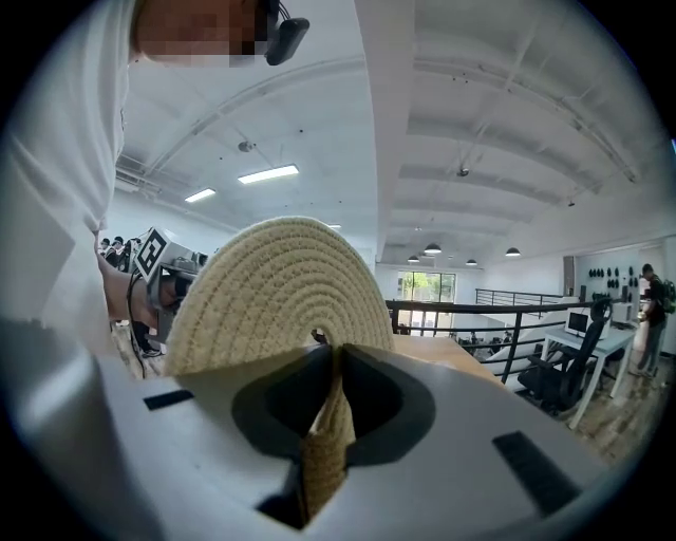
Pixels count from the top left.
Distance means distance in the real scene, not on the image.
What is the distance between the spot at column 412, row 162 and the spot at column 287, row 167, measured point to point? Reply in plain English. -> The spot at column 287, row 167 lies at a distance from the spot at column 412, row 162 of about 2.56 meters.
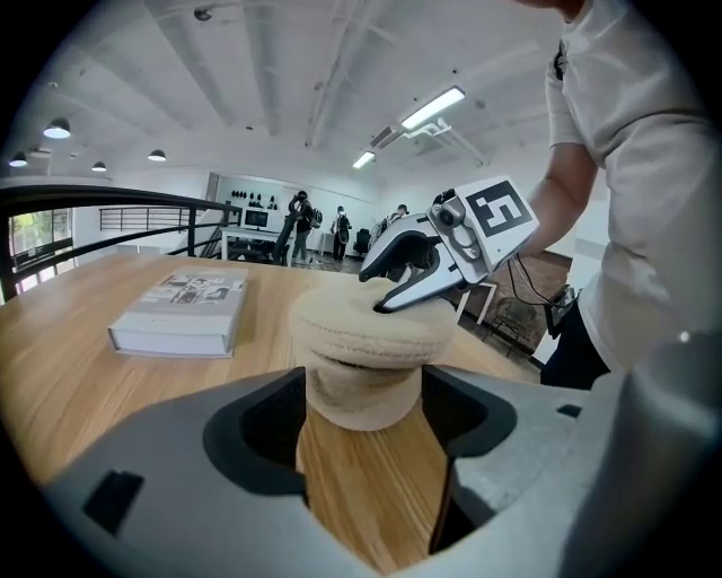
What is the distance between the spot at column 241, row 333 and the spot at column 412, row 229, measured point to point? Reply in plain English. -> The spot at column 412, row 229 lies at a distance from the spot at column 241, row 333 of about 0.28 meters.
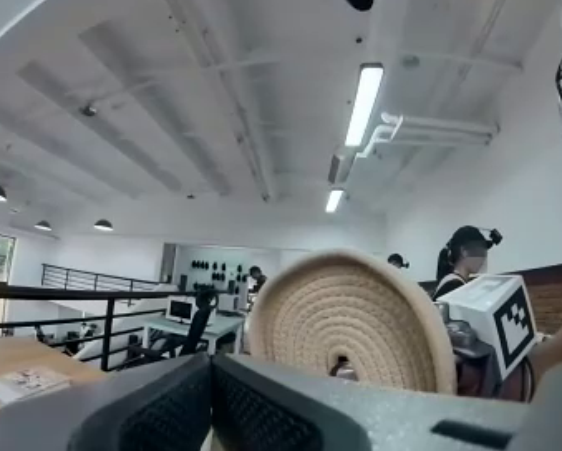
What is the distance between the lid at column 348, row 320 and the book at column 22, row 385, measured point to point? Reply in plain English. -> The book at column 22, row 385 lies at a distance from the lid at column 348, row 320 of about 0.95 meters.
